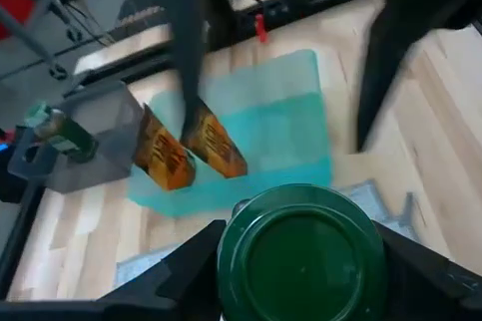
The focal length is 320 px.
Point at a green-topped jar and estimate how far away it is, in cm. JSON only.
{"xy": [301, 275], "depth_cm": 7.9}
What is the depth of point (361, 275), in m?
0.08
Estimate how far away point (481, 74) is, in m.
0.39
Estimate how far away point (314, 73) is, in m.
0.45
